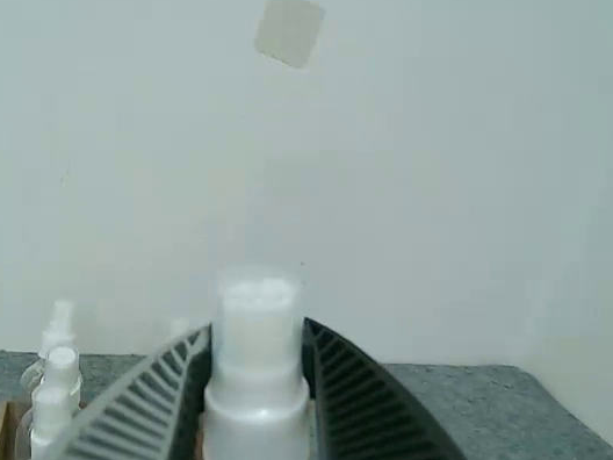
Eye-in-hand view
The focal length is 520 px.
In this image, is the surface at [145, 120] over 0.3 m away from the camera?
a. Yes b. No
a
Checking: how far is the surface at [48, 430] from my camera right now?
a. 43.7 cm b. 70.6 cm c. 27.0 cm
c
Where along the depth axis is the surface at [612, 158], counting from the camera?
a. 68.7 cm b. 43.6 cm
a
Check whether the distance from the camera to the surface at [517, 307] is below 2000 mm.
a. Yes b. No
a
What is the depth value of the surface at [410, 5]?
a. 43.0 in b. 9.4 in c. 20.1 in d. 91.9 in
c
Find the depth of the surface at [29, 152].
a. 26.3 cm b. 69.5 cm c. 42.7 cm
c
